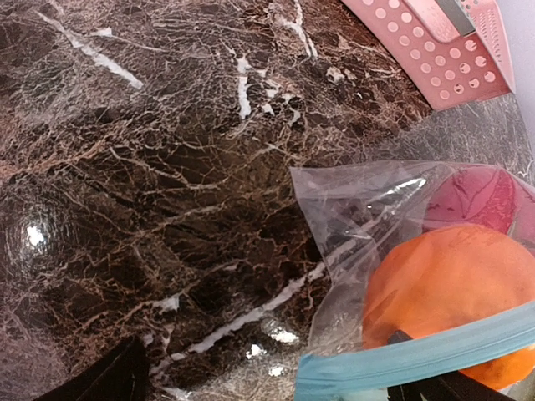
distance from camera to the teal zipper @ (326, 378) in centimetres? Don't use digits.
Seven centimetres.

State the up/down offset of the orange food from the gripper's pointing line in the gripper's frame. I need it in centimetres. Don't use digits.
Three centimetres up.

Must the jaws be moved left so they line up with the orange food? Yes or no?
No.

